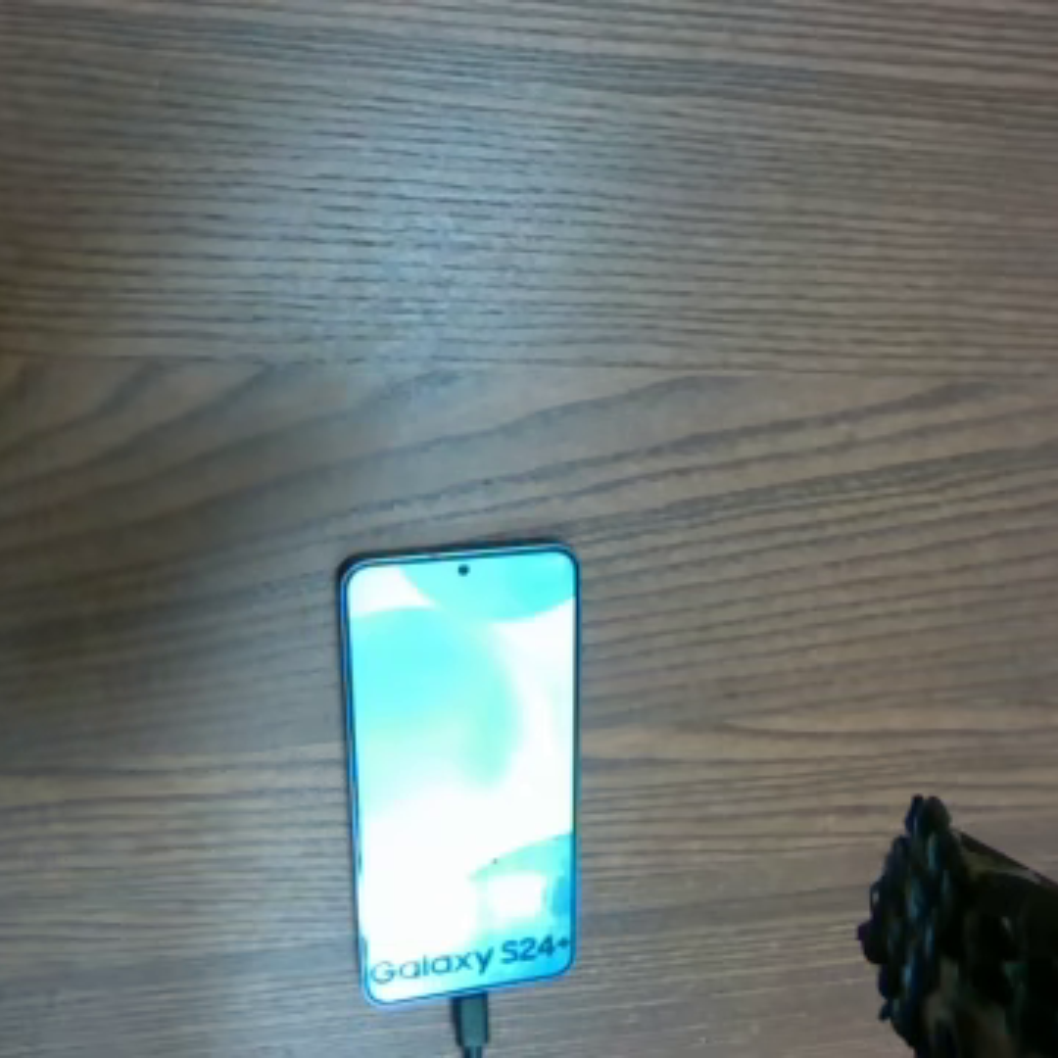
Query: How far off is the phone from whoever took this picture? Roughly is fine. Spell it out.
Result: Twenty-nine centimetres
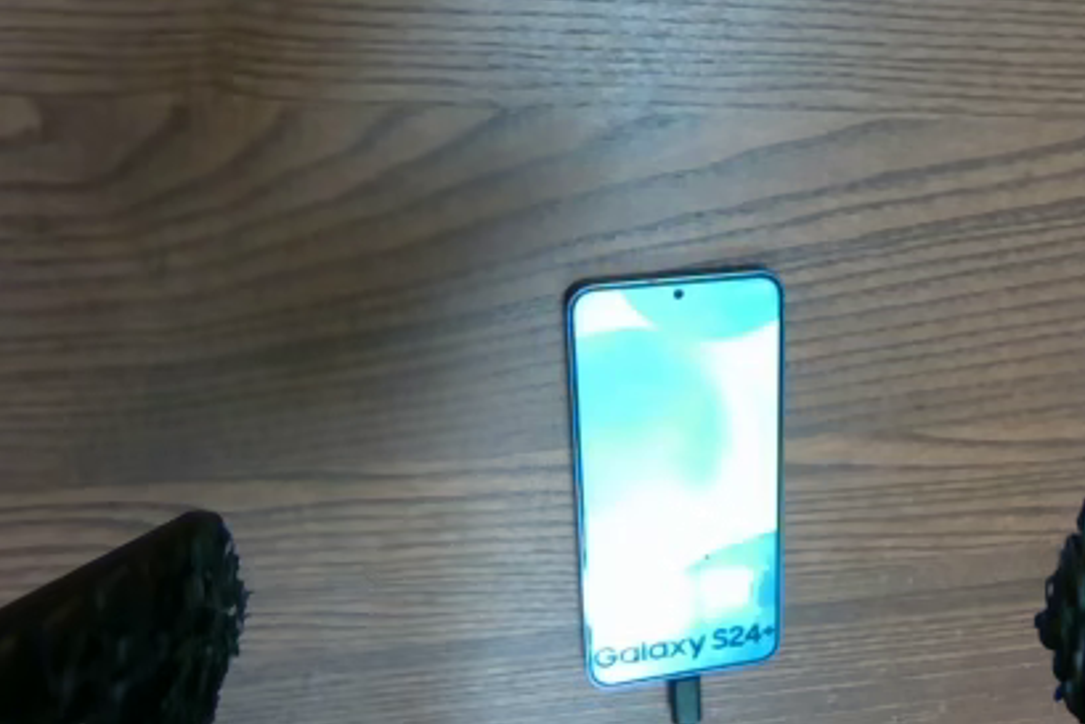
Query: How far off is the phone from whoever took this picture? Roughly is fine. Spell it out.
Result: Twenty-nine centimetres
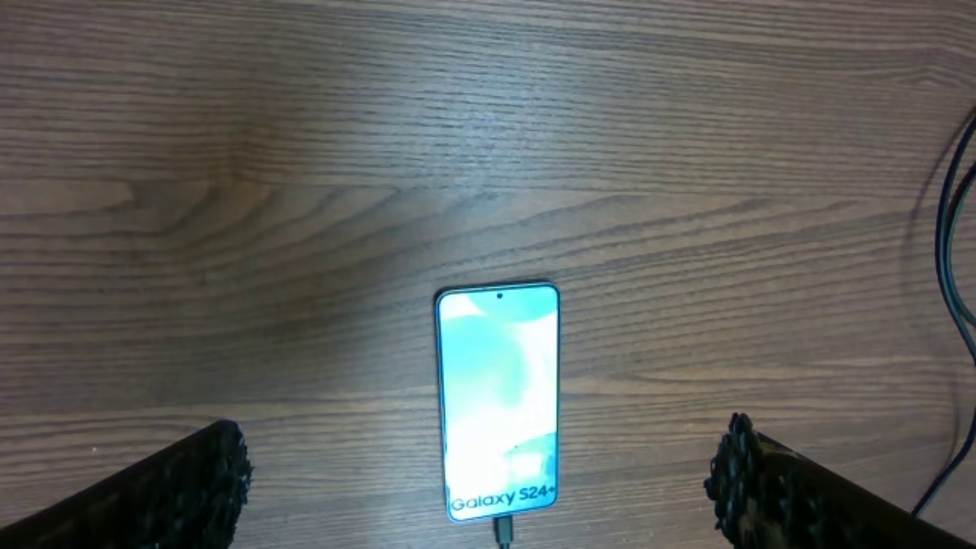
Query: How far off is the phone from whoever took this picture? Roughly is fine. Spell it out.
Result: Twenty-nine centimetres
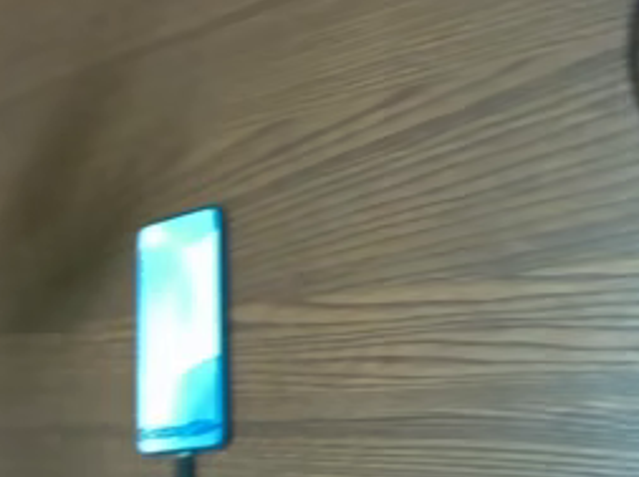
Query: How far off is the phone from whoever took this picture? Roughly is fine. Spell it out.
Result: Fifty-five centimetres
